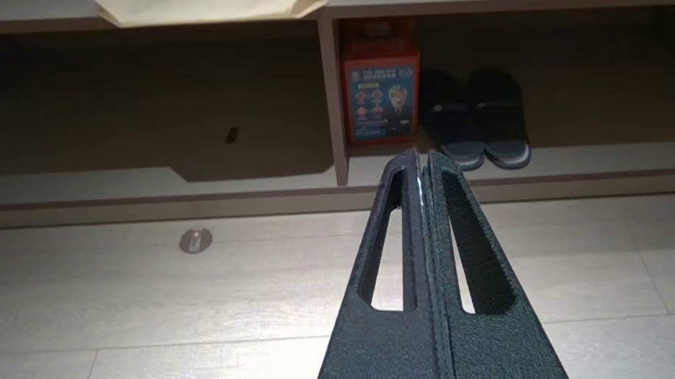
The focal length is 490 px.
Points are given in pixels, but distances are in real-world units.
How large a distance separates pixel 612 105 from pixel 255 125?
0.740m

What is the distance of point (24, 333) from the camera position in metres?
0.832

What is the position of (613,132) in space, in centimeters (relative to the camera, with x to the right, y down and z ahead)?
(54.6, -11.3, 91.2)

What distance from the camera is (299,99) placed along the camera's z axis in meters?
1.045

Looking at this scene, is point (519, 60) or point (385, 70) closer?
point (385, 70)

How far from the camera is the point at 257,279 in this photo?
855 millimetres

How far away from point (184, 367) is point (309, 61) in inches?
27.33

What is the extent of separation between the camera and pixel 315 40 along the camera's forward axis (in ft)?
3.844

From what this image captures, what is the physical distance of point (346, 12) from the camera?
2.092 ft

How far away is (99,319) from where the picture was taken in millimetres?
834

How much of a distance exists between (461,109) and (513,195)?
0.197m

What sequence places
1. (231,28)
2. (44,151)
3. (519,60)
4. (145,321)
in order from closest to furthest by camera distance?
(145,321) < (44,151) < (519,60) < (231,28)

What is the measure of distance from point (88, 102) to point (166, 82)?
0.540 ft

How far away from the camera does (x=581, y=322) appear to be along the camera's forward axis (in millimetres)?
748

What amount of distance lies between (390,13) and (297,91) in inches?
17.60

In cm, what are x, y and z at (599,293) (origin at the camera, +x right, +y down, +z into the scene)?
(44.0, 17.5, 77.7)

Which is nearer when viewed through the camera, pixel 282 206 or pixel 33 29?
pixel 33 29

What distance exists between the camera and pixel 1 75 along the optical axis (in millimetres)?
1165

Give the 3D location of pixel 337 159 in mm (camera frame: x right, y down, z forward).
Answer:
(2, -52, 835)

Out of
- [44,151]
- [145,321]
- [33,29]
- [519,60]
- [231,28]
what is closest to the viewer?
[33,29]

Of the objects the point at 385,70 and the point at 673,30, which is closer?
the point at 385,70

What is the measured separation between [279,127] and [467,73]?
1.422 ft

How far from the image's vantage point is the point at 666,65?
3.379 ft
